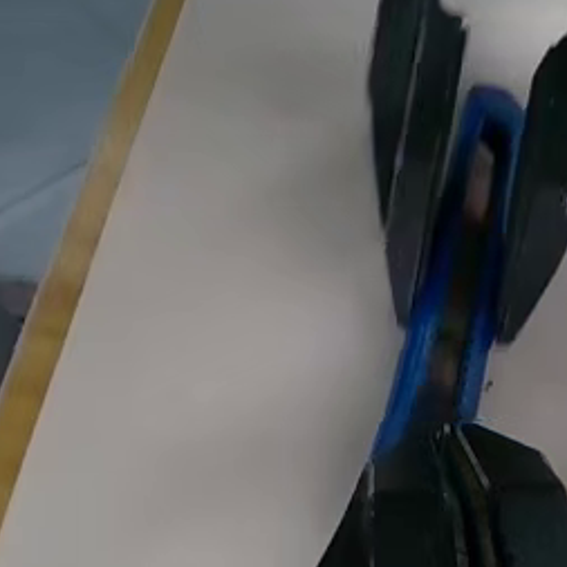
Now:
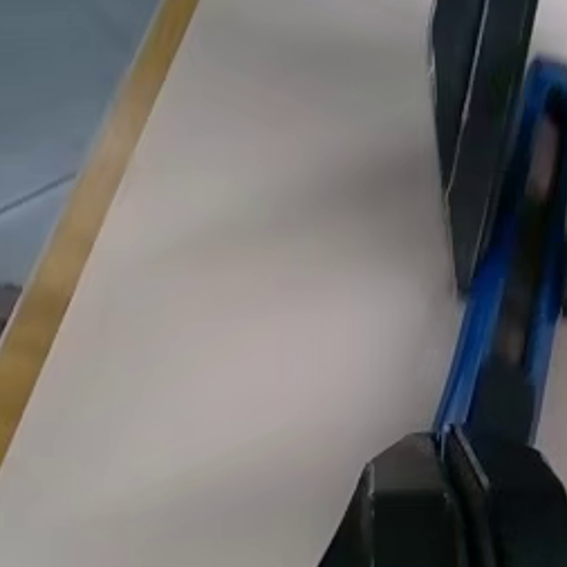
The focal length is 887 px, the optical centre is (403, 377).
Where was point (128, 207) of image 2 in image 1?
[127, 205]
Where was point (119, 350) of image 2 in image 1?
[127, 331]
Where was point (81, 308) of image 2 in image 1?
[92, 296]
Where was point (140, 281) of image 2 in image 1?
[141, 270]
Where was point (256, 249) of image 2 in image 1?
[241, 236]
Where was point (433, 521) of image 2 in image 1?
on the gripper
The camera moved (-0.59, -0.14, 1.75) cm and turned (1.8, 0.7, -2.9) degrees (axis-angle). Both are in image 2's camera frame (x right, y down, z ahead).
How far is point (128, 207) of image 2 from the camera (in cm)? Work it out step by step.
Match in image 1: (127, 205)
Lens distortion: small
Corrected for the turn = (127, 205) rotated by (-1.8, -0.7, 2.9) degrees = (125, 219)
Disparity in y = 219 - 207 = 12 px
Pixels from centre = 219 - 377 = -158 px
Depth = (focal length * move down - pixels from centre * move ahead) / disparity = (887 * (-0.14) - (-158) * 1.75) / 12 = (-124.18 - (-276.5)) / 12 = 152.32 / 12 = 12.7 cm
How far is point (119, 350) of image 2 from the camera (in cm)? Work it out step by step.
Match in image 1: (127, 331)
Lens distortion: small
Corrected for the turn = (127, 331) rotated by (-1.8, -0.7, 2.9) degrees = (117, 345)
Disparity in y = 345 - 350 = -5 px, too small to triangulate
Depth: about 11.6 cm
